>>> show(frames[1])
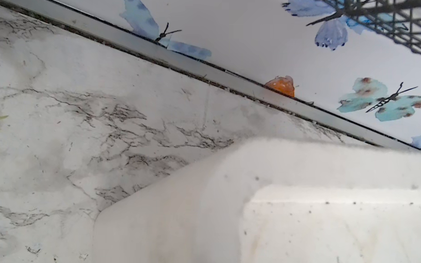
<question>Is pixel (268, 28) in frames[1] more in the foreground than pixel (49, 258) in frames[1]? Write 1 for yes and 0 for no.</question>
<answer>0</answer>
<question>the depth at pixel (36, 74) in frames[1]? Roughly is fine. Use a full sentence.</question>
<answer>The distance from the camera to pixel (36, 74) in frames[1] is 33 centimeters.</answer>
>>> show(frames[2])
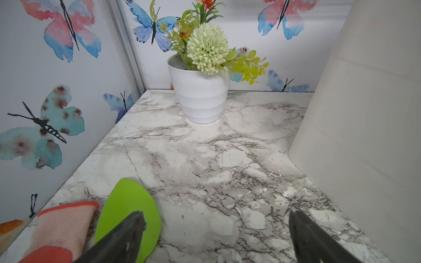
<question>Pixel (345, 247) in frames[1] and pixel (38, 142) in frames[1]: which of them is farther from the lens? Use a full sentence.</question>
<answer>Of pixel (345, 247) in frames[1] and pixel (38, 142) in frames[1], the more distant from the viewpoint is pixel (38, 142) in frames[1].</answer>
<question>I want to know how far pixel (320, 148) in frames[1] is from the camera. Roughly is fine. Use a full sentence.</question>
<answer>The distance between the lens and pixel (320, 148) in frames[1] is 11 centimeters.</answer>
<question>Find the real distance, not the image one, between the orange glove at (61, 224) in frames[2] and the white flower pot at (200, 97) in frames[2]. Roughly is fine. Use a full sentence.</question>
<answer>The actual distance between the orange glove at (61, 224) in frames[2] and the white flower pot at (200, 97) in frames[2] is close to 25 centimeters.</answer>
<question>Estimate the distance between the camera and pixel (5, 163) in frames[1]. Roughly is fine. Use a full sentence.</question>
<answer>Pixel (5, 163) in frames[1] appears at a camera distance of 29 centimeters.</answer>
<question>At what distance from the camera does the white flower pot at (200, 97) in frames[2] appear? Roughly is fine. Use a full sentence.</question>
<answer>The scene depth at the white flower pot at (200, 97) in frames[2] is 28 centimeters.</answer>
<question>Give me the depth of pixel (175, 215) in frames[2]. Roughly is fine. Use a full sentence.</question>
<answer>The camera's distance to pixel (175, 215) in frames[2] comes out to 19 centimeters.</answer>
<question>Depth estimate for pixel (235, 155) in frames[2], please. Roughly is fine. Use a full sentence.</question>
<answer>Relative to the camera, pixel (235, 155) in frames[2] sits at a depth of 26 centimeters.</answer>
